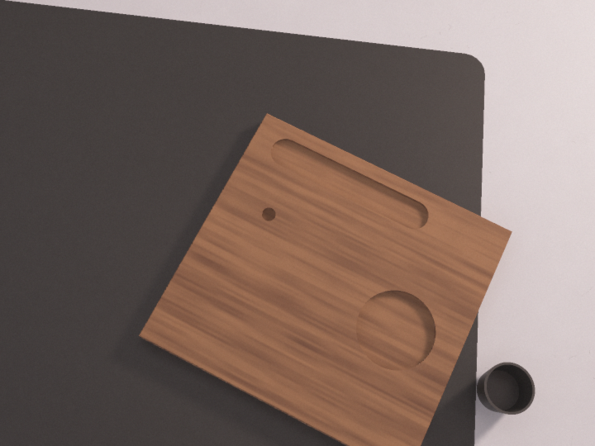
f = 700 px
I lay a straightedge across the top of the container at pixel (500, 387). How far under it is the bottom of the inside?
0.019 metres.

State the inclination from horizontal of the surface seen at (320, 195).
0 degrees.

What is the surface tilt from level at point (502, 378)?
0 degrees.

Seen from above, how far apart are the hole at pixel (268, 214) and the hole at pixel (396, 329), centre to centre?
0.114 metres.

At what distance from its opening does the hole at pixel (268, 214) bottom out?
0.004 metres.

